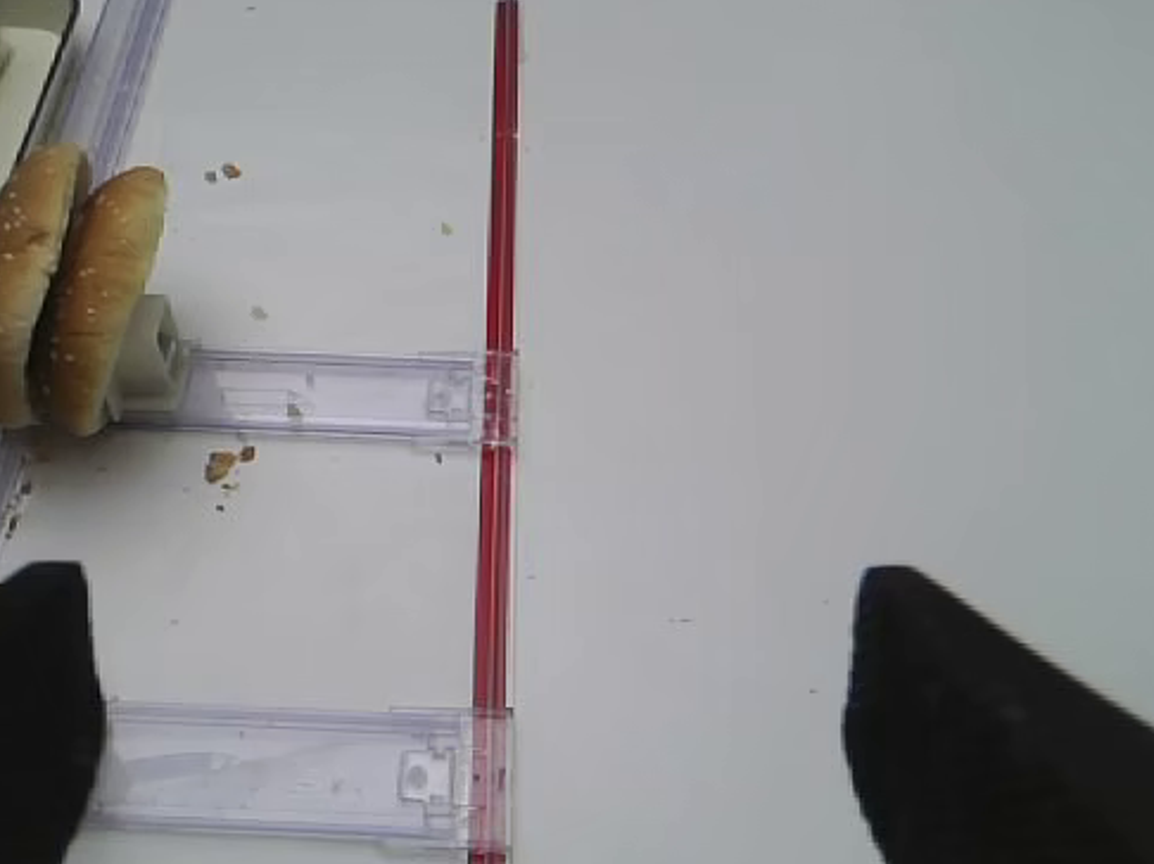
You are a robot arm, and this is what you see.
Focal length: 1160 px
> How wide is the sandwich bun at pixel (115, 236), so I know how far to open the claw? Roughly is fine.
0.02 m
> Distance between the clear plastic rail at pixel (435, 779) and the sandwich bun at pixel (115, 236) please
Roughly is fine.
0.18 m
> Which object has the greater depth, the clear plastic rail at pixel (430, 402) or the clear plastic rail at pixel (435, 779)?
The clear plastic rail at pixel (430, 402)
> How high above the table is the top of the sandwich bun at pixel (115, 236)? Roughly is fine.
0.09 m
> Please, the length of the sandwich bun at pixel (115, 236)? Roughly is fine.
0.08 m
